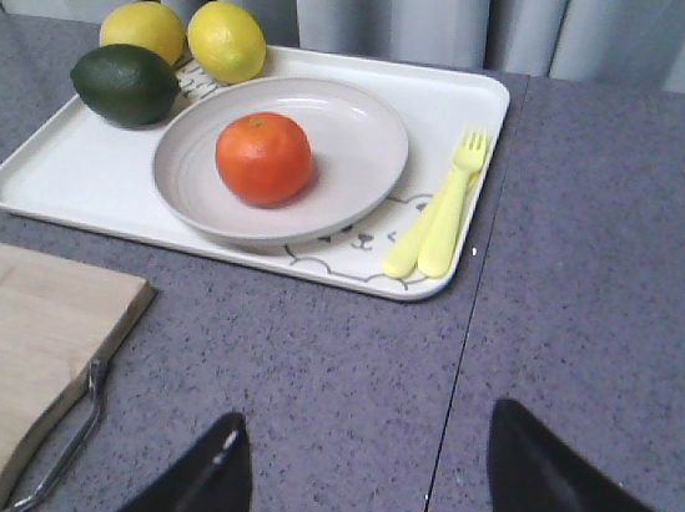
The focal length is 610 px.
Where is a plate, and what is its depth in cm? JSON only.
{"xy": [356, 131], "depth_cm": 52.8}
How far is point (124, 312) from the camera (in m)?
0.392
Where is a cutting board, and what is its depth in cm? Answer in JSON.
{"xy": [45, 312], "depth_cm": 39.6}
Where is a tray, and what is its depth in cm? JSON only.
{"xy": [81, 175], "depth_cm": 50.6}
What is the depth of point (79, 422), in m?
0.358
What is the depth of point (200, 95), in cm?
57.4
